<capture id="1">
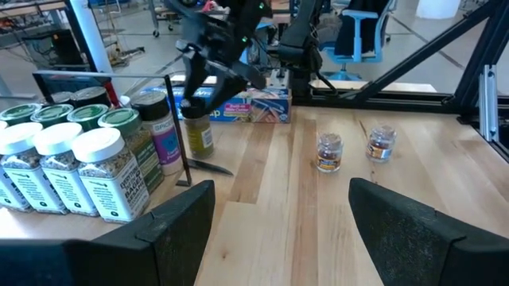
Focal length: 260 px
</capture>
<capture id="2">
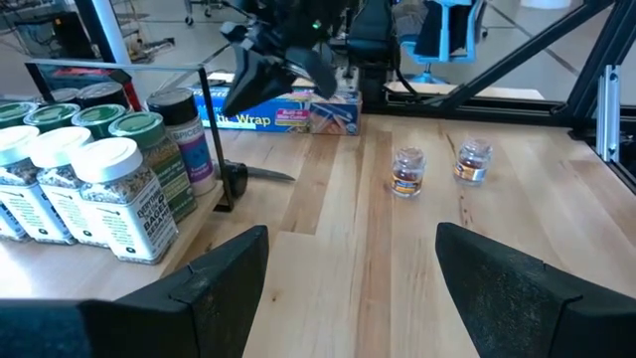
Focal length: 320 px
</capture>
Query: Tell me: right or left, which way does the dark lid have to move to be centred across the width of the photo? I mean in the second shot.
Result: right
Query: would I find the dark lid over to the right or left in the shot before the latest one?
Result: left
